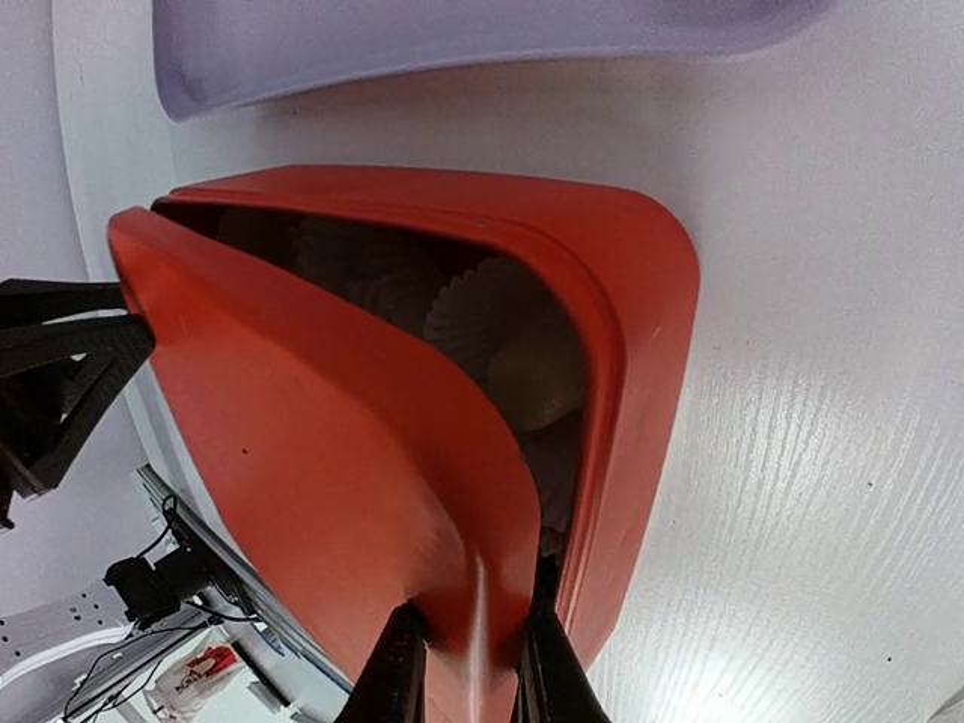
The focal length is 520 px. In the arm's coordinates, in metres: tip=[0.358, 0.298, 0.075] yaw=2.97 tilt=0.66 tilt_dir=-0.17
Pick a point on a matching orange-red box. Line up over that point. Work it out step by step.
Matching orange-red box: at (649, 345)
Where the gripper would land: (467, 626)
Error right in the image ≈ 0.014 m
Error up in the image ≈ 0.050 m
Image right, in the arm's axes = (cos(yaw), sin(yaw)) = (cos(2.97), sin(2.97)) = (-0.985, 0.171)
Image up, in the arm's axes = (-sin(yaw), cos(yaw)) = (-0.171, -0.985)
Move = error right × image right + error up × image up = 0.014 × (-0.985, 0.171) + 0.050 × (-0.171, -0.985) = (-0.022, -0.047) m
Goal = tip + move = (0.358, 0.298) + (-0.022, -0.047) = (0.336, 0.251) m
Length of the move = √((-0.022)² + (-0.047)²) = 0.052 m
Already lined up (within 0.02 m)? 0.052 ≥ 0.02, so no
